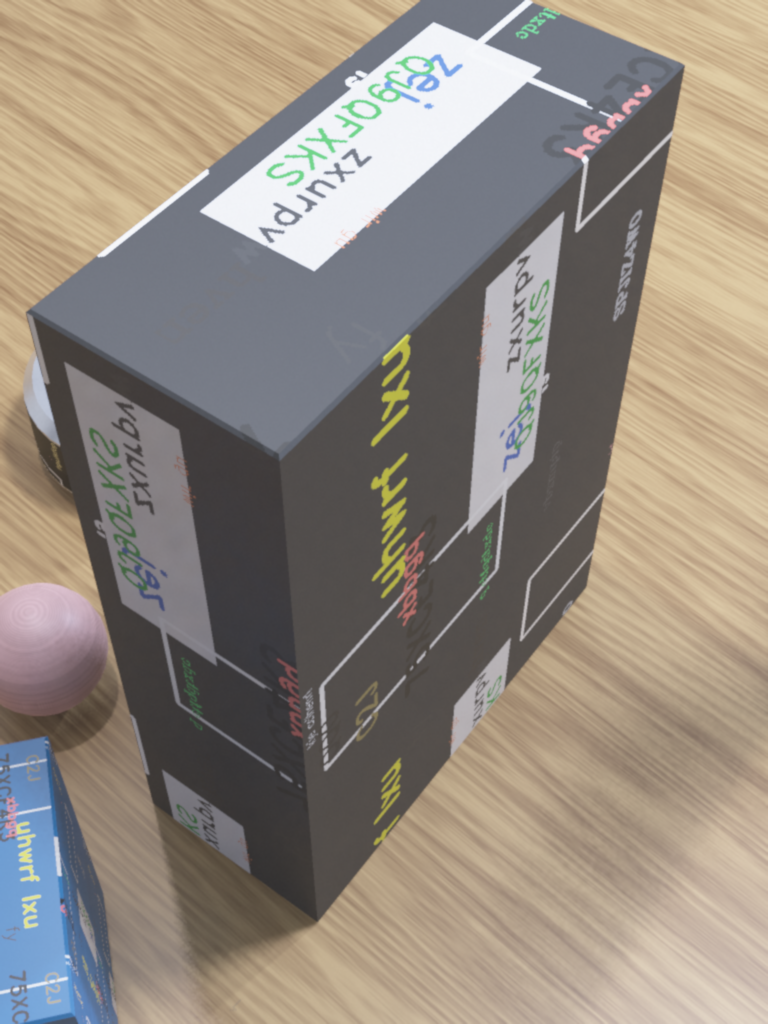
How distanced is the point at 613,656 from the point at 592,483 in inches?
2.87

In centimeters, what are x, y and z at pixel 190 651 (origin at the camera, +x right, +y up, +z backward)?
(-4.8, -3.4, -36.5)

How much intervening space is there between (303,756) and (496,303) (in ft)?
0.398

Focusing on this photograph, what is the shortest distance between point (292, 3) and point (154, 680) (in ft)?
1.509

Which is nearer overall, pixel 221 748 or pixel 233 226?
pixel 233 226

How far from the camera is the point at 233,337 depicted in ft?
0.967

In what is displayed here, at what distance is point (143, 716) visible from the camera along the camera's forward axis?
1.376ft

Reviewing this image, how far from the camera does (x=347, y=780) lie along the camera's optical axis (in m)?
0.402

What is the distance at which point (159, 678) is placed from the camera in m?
0.391

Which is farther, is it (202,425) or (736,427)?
(736,427)

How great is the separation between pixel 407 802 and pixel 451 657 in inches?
2.43

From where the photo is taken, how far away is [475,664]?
0.451 meters

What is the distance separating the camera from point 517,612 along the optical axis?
0.462m

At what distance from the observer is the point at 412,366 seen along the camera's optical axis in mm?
305

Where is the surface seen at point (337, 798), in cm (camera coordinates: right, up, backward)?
(-1.3, -7.8, -40.3)

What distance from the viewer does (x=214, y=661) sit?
0.360m

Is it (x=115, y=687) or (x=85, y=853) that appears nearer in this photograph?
(x=85, y=853)

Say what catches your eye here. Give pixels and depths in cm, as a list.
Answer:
- ball (49,649): 46.0 cm
